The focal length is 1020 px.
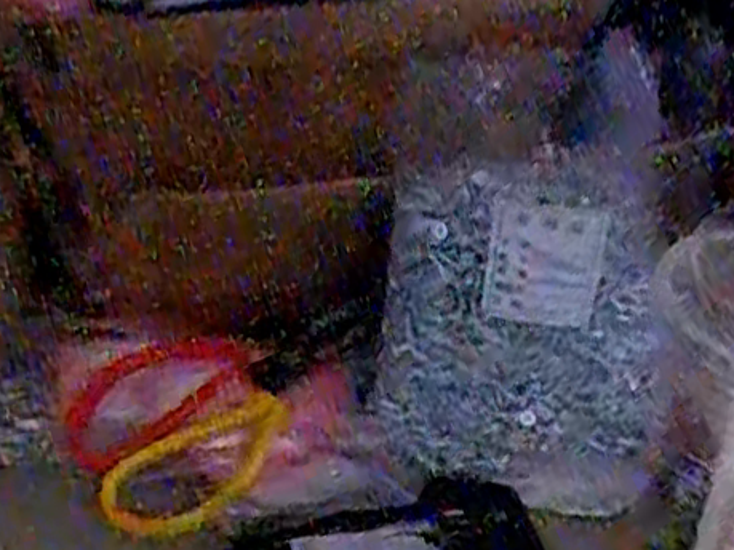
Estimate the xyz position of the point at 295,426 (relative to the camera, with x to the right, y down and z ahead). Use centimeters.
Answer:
(-3.2, 6.7, 45.4)

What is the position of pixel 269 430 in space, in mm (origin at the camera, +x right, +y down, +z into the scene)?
(-44, 71, 464)

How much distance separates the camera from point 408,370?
0.452 metres

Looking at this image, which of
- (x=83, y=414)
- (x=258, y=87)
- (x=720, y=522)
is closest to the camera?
(x=720, y=522)

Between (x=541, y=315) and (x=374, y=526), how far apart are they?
0.113 metres

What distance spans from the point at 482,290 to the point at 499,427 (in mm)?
64

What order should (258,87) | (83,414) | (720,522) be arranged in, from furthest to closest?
1. (83,414)
2. (258,87)
3. (720,522)

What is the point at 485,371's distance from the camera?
0.439m

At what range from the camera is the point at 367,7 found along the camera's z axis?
0.450 m

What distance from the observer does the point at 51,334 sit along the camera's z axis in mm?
417

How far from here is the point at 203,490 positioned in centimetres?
44.4

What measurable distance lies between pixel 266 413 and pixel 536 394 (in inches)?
4.89

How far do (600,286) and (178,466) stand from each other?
0.658 ft

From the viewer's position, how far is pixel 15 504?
49.3 cm

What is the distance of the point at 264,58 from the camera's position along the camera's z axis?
1.378 feet

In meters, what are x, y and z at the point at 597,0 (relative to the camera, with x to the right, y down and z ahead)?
(0.100, -0.120, 0.447)

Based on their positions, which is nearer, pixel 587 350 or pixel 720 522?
pixel 720 522

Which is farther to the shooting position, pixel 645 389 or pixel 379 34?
pixel 379 34

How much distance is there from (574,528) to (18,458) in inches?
10.05

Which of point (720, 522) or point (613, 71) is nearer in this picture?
point (720, 522)

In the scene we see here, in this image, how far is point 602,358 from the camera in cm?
43.1

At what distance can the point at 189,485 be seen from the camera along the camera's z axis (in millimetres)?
459

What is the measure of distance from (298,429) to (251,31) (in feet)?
0.569
